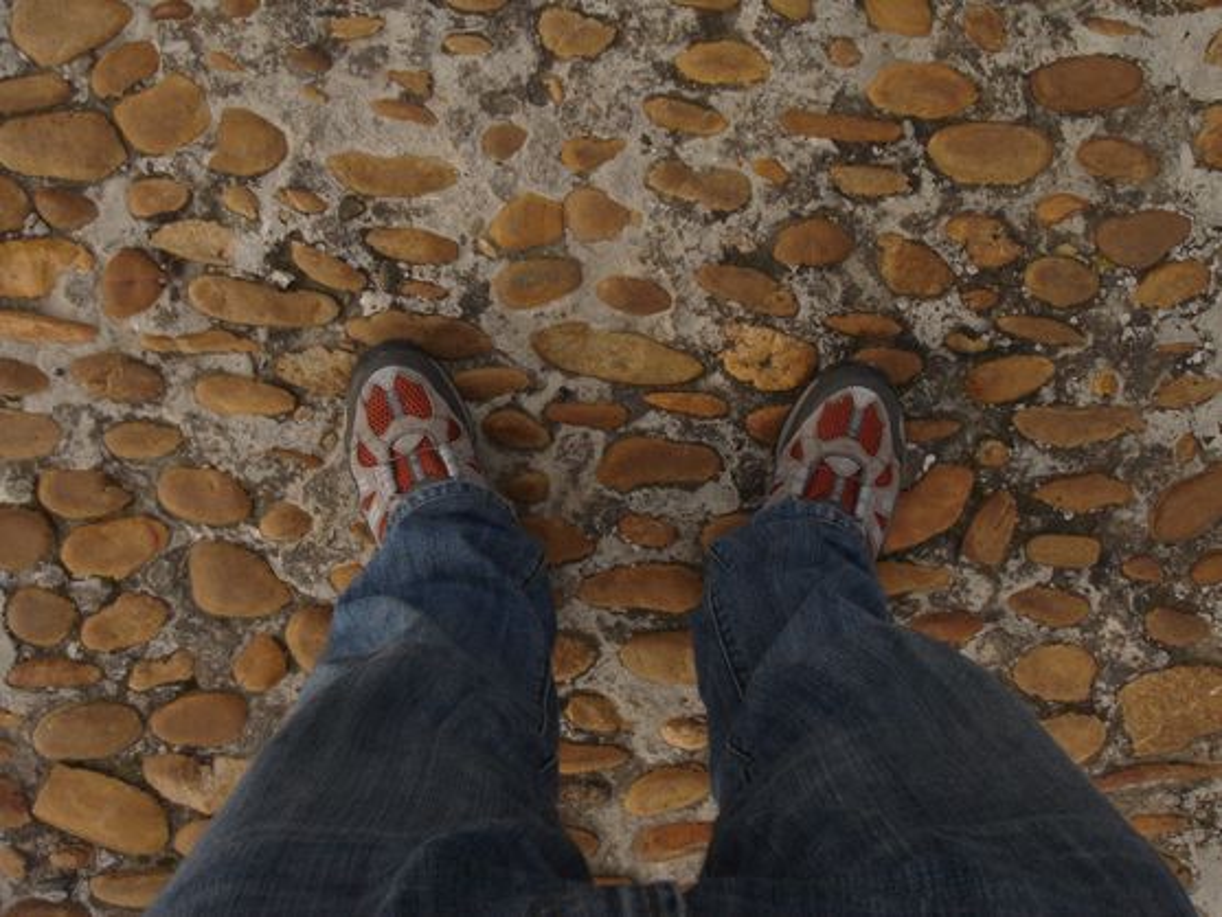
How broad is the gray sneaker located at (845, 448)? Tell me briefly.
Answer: Close to 0.10 metres.
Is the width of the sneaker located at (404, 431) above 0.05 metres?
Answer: yes
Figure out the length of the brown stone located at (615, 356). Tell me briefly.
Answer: Somewhere around 0.14 metres.
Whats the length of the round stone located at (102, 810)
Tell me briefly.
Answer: Probably 0.12 metres.
